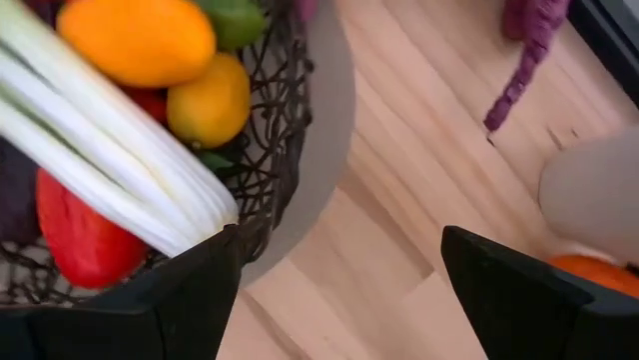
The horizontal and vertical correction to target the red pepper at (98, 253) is 143 mm left and 52 mm down.
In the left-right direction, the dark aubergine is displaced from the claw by 212 mm left.
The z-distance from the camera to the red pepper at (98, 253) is 194 mm.
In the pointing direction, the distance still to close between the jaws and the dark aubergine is 98 mm.
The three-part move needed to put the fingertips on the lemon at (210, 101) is 81 mm left, 32 mm up and 120 mm forward.
